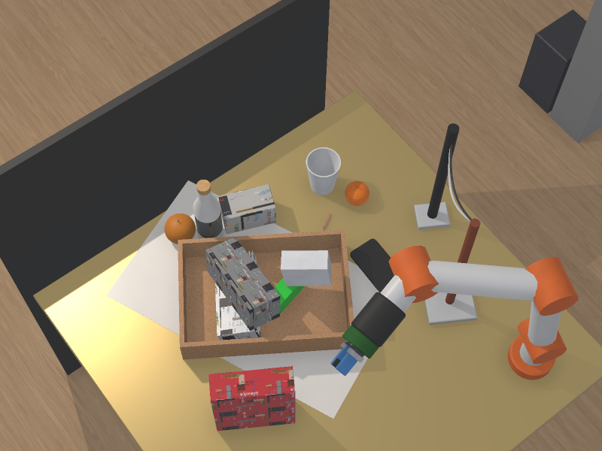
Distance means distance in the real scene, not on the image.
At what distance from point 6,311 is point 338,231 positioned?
53.12 inches

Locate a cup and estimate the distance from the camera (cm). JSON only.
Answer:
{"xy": [323, 167], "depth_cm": 247.8}

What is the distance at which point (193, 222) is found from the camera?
2.39 meters

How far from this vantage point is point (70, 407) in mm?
3074

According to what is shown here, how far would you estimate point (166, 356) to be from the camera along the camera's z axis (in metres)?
2.29

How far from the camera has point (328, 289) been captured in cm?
236.3

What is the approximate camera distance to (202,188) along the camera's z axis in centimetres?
222.2

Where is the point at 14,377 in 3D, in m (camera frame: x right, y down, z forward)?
(-0.864, 0.460, 3.116)

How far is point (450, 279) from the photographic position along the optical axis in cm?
191.4

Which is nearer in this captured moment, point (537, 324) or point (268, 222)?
point (537, 324)

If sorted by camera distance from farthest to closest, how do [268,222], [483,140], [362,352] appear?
[483,140]
[268,222]
[362,352]

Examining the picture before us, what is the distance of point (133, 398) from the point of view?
2242 millimetres

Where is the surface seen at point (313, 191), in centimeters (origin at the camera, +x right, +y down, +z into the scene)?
(3.0, -8.2, 248.4)

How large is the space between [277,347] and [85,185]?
59.6cm

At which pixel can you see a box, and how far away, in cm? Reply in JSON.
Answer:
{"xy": [243, 283], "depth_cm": 222.9}

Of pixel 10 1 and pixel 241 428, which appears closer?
pixel 241 428

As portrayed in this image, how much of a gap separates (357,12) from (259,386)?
2.08m

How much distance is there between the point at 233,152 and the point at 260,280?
60.7 cm

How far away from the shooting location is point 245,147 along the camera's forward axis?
2771 mm
